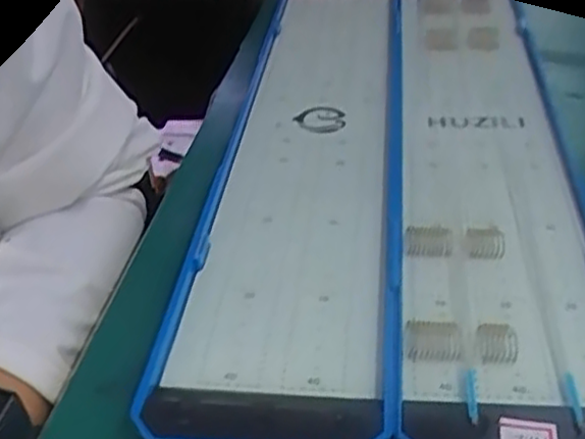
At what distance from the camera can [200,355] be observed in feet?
0.894

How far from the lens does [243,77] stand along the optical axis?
1.533 feet

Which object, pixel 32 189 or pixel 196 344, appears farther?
pixel 32 189

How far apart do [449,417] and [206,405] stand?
85mm

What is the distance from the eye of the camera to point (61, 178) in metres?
0.344

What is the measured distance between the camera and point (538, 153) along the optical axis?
0.373 metres

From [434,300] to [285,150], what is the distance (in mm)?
143

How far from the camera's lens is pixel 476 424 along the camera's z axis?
0.768 ft

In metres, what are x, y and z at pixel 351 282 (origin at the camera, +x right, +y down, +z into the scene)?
(0.025, 0.027, 0.301)

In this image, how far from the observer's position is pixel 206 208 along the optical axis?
343 millimetres

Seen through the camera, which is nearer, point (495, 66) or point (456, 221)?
point (456, 221)

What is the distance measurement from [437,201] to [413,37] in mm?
210

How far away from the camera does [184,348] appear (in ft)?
0.905

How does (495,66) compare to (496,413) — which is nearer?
(496,413)

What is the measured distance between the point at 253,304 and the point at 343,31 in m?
0.296

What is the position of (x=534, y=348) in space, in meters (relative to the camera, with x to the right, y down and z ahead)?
(0.090, 0.048, 0.260)

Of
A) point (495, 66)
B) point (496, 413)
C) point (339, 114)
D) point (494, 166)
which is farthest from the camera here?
point (495, 66)

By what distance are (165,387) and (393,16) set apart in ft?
1.234

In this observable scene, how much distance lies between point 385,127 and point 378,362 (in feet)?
0.622

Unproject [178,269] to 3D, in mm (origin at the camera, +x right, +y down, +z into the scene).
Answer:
(-49, 21, 305)

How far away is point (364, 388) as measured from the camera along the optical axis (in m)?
0.251

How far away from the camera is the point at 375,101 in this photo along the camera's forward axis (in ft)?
1.437

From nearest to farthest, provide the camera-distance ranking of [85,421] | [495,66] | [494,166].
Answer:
[85,421] → [494,166] → [495,66]
